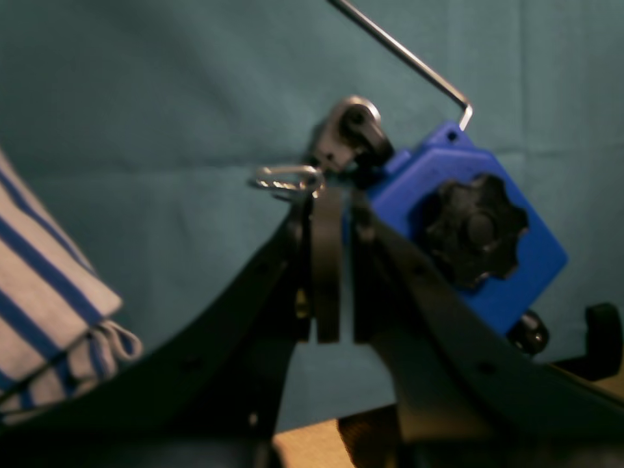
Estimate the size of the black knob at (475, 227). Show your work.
Real size ≈ 5.1 cm
Opposite edges: (467, 185), (485, 277)
Apparent size = √((485 − 467)² + (277 − 185)²) = 94 px
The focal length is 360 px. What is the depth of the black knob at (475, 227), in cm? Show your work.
Depth = focal length × real size ÷ apparent size = 360 × 5.1 ÷ 94 = 19.5 cm
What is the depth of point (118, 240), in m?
0.188
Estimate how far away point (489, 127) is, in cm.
25.9
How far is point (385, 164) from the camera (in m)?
0.207
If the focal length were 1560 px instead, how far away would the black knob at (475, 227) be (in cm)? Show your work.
Depth = focal length × real size ÷ apparent size = 1560 × 5.1 ÷ 94 = 84.6 cm
